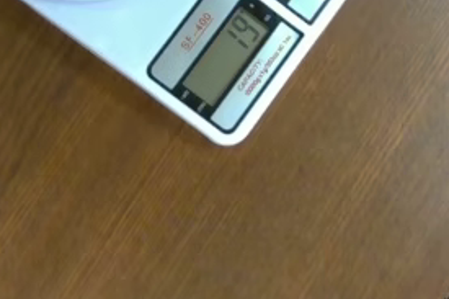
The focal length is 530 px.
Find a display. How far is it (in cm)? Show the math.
Location: (244, 33)
Opposite edges: (198, 94), (254, 18)
Apparent size = √((254 − 198)² + (94 − 18)²) = 94 px
True size ≈ 5.0 cm
Distance from the camera = focal length × true size / apparent size = 530 × 5.0 / 94 = 28.2 cm
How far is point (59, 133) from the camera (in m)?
0.29
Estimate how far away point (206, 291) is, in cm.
28.3
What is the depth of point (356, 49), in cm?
29.7
